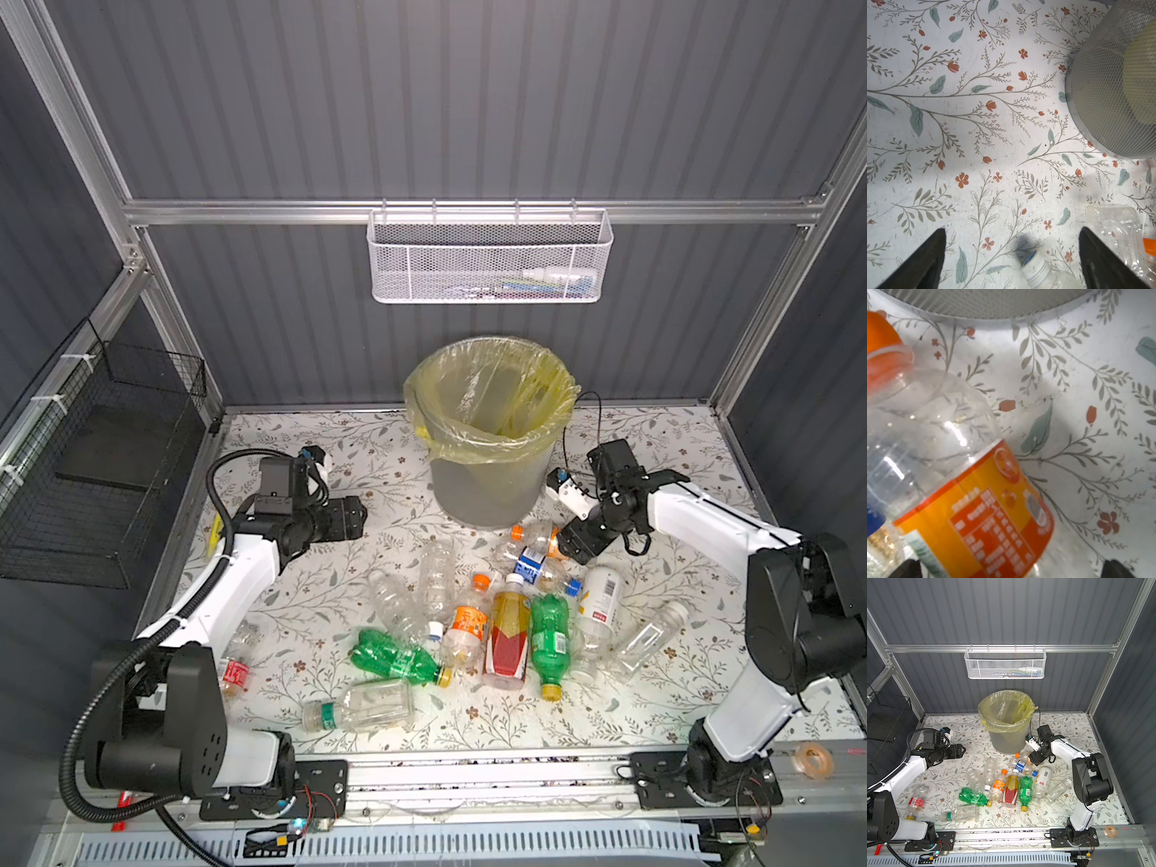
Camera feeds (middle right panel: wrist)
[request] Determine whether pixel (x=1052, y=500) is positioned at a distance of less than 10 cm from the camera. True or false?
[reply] false
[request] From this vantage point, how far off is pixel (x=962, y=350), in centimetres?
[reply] 13.1 cm
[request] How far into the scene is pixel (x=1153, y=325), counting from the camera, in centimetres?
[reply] 13.3 cm
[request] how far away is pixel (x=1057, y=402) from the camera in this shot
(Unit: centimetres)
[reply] 13.4 cm
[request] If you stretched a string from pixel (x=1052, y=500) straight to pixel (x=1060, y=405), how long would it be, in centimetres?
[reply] 5.4 cm
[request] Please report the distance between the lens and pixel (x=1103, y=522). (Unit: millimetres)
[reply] 137 mm
